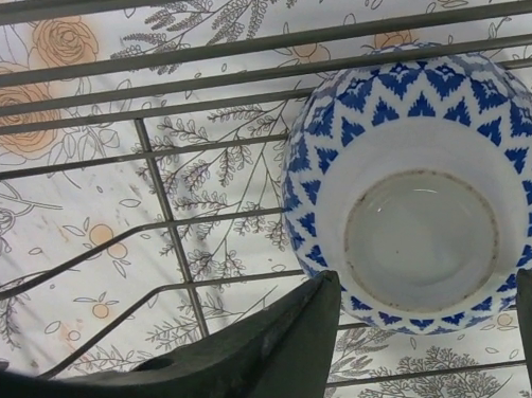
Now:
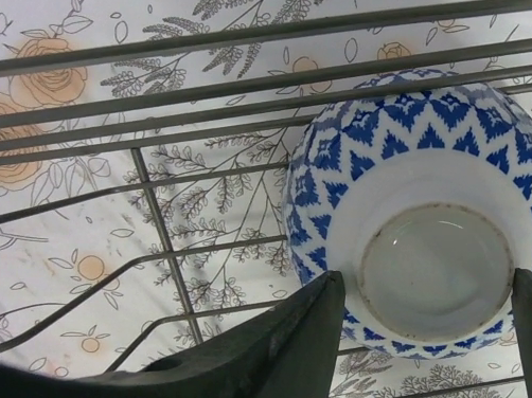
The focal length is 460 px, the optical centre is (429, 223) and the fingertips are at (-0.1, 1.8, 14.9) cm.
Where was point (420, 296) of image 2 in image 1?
[405, 265]
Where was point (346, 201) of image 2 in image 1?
[335, 167]
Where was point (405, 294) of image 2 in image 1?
[390, 262]
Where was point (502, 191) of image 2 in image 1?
[493, 162]
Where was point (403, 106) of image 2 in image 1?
[397, 75]
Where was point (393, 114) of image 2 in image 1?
[386, 82]
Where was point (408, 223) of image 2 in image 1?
[393, 189]
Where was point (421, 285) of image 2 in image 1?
[406, 254]
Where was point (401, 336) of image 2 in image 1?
[385, 305]
